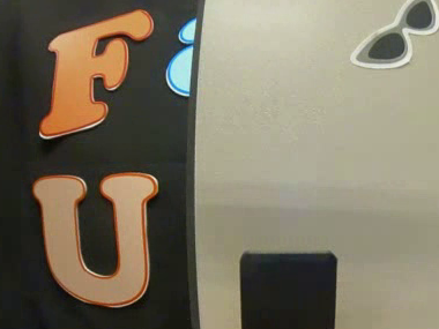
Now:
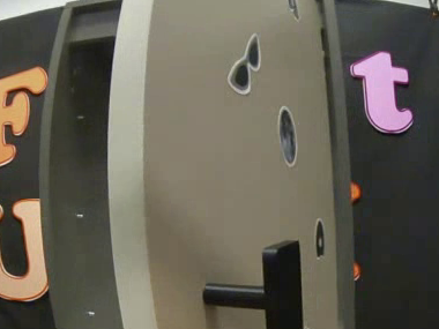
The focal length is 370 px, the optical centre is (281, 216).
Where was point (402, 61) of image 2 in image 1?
out of view
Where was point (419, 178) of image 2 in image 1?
out of view
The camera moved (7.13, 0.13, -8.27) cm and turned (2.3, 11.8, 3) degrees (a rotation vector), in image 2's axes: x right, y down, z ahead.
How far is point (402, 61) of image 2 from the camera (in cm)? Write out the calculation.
Same point in image 1: out of view, so can't triangulate
Depth ≈ 56.1 cm
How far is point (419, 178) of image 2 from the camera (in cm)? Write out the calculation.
Same point in image 1: out of view, so can't triangulate
Depth ≈ 56.8 cm
